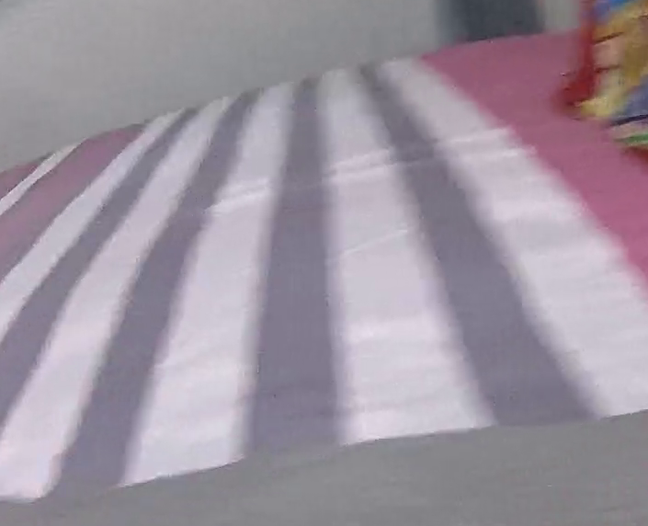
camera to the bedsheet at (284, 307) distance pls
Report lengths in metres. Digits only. 0.397
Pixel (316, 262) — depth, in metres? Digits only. 0.442
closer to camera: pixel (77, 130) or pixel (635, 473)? pixel (635, 473)
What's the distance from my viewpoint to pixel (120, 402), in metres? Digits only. 0.349
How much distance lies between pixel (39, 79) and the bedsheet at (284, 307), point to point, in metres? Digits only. 1.810
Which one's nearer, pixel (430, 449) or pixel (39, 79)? pixel (430, 449)
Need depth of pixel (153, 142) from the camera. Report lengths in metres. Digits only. 1.004
